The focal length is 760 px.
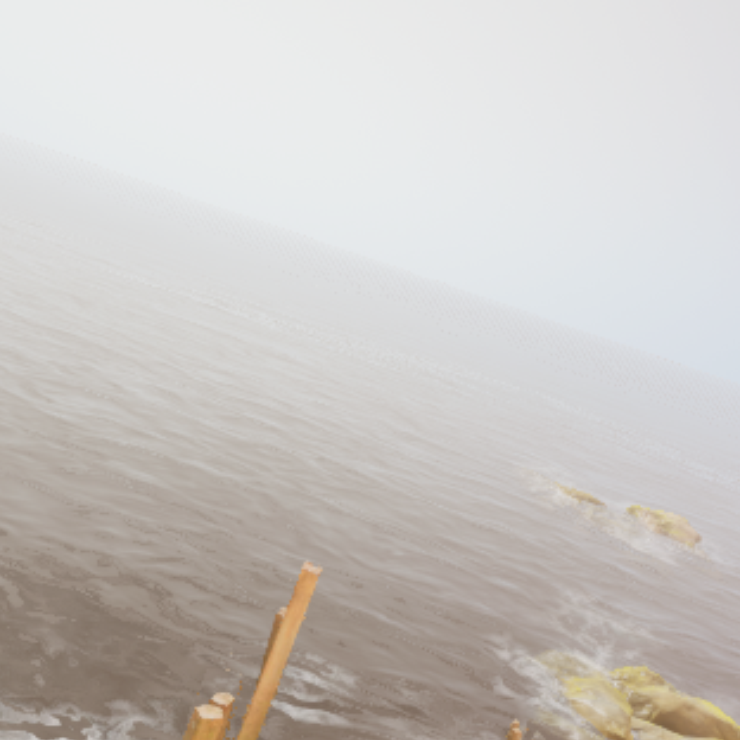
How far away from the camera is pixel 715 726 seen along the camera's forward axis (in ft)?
70.2

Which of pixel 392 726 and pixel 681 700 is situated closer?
pixel 392 726

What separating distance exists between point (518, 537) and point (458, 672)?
1569 cm

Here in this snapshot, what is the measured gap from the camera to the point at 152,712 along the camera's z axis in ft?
58.1

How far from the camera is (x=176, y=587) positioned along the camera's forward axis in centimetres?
2351

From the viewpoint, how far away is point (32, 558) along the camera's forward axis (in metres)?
22.8

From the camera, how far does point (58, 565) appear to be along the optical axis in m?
22.8

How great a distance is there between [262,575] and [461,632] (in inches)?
276

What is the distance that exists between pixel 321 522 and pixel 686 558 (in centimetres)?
2251

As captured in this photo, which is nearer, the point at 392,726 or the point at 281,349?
the point at 392,726

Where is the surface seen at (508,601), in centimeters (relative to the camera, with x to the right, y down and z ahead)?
(562, 919, 2967)

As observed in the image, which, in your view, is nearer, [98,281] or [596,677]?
[596,677]

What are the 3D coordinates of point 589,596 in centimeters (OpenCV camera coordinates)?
(983, 1007, 3277)

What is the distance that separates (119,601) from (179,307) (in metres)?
58.8

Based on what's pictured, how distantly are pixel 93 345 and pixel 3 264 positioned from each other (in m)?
25.2

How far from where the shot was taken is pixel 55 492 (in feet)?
90.5

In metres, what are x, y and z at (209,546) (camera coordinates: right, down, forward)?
(-5.30, 6.08, 26.83)

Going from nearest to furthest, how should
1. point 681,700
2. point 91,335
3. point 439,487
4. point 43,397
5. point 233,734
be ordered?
point 233,734 → point 681,700 → point 43,397 → point 439,487 → point 91,335

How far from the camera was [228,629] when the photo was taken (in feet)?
72.1

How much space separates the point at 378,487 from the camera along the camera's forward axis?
3922 cm

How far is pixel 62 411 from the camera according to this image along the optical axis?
36.2 metres

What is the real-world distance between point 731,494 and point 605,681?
5680cm

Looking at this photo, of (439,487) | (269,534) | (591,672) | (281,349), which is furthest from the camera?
(281,349)
